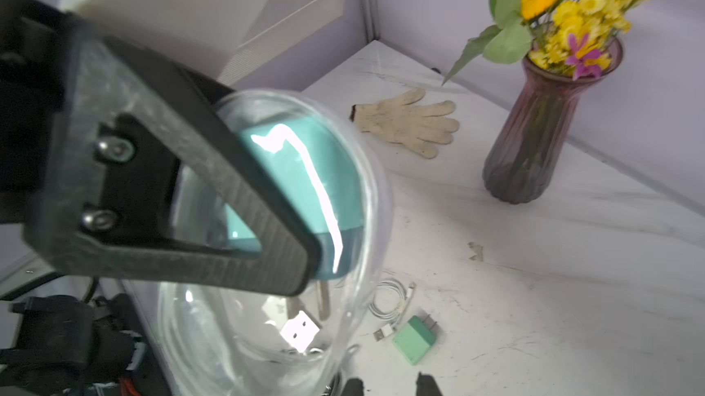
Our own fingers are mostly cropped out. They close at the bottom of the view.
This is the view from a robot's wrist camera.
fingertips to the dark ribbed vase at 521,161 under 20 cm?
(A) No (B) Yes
A
